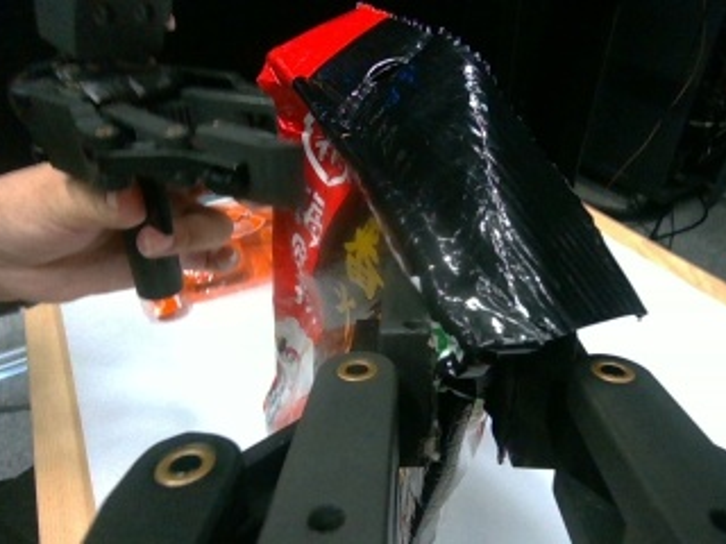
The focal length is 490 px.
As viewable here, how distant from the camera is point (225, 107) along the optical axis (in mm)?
220

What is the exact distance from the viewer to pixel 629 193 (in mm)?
1699

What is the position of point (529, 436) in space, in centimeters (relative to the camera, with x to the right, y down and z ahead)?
(2.7, 2.7, 7.8)

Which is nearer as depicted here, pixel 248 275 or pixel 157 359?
pixel 157 359

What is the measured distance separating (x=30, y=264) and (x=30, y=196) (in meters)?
0.042

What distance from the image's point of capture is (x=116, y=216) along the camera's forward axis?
0.216 meters

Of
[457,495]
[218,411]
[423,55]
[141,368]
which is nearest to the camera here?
[423,55]

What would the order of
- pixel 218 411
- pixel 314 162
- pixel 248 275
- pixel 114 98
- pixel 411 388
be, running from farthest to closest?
pixel 248 275
pixel 218 411
pixel 114 98
pixel 314 162
pixel 411 388

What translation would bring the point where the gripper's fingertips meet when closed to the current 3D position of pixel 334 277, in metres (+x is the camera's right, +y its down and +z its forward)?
(-0.027, -0.005, 0.029)

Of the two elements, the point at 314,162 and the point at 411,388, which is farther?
the point at 314,162

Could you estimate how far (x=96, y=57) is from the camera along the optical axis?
21.9 cm

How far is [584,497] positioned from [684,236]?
1.774 m

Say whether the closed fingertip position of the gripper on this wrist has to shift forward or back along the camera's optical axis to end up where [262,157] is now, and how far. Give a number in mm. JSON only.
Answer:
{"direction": "forward", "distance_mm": 56}

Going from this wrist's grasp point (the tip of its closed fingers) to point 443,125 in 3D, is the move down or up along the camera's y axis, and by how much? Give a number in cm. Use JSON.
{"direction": "up", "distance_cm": 3.5}

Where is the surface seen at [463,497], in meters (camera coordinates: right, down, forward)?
(0.063, 0.140, 0.301)

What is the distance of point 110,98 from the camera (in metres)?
0.204

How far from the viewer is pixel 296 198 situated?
0.168 metres

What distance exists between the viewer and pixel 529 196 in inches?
3.30

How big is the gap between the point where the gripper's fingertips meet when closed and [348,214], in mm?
37

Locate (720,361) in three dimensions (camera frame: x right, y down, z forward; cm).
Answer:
(28.5, 7.2, 36.7)

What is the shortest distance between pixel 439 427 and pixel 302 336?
0.098 m

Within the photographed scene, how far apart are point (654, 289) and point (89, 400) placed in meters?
0.483

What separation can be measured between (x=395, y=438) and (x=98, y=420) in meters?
0.371

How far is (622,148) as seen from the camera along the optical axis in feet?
4.758

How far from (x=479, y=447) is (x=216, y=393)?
0.644 ft

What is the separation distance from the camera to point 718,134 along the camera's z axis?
4.883ft

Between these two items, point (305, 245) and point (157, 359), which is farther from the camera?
point (157, 359)
